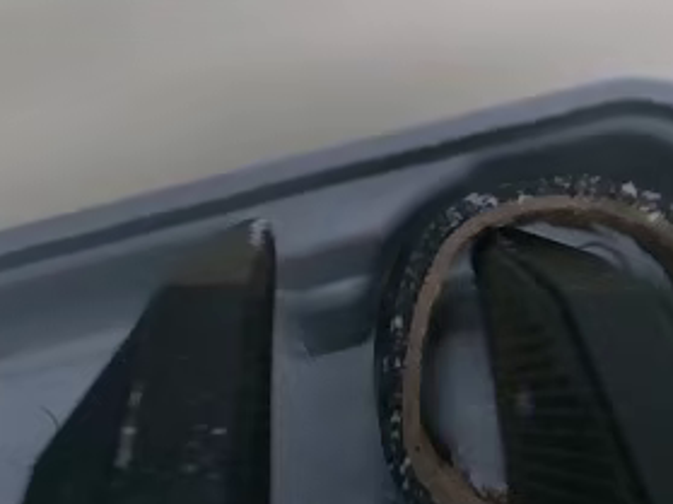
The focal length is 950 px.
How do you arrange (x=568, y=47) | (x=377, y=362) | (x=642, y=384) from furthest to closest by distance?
(x=568, y=47) > (x=377, y=362) > (x=642, y=384)

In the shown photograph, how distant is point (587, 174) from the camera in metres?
0.112

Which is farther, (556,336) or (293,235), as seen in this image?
(293,235)

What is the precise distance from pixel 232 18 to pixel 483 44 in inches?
1.56

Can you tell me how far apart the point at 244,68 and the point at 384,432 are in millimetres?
62

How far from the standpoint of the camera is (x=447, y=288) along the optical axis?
115 mm

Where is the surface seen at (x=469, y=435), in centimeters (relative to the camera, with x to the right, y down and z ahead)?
(1.5, 2.1, 11.2)

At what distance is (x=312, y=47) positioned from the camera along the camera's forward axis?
14.2 cm

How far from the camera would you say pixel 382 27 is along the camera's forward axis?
14.1cm

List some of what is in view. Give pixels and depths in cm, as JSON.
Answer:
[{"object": "tape roll", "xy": [592, 194], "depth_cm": 10.5}]

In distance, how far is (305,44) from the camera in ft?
0.466

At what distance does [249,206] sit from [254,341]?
0.133ft

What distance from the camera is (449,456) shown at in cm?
11.1

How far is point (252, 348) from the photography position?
0.074 m

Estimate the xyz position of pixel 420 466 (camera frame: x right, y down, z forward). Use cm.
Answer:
(0.9, 2.3, 10.6)

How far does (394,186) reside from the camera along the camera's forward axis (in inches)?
4.41

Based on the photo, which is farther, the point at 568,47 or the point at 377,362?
the point at 568,47
